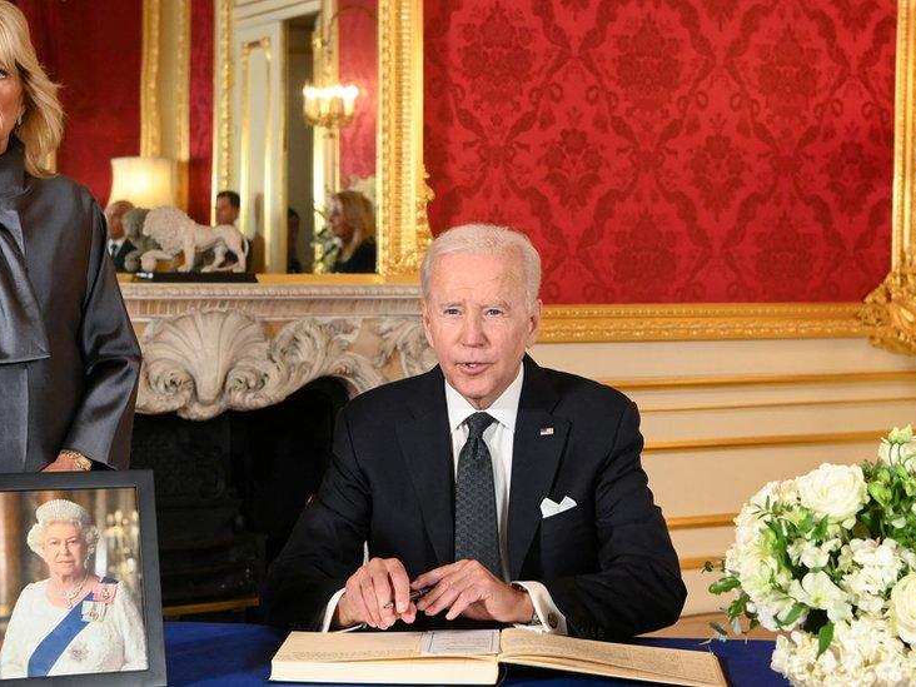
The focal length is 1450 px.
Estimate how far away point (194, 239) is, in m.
4.414
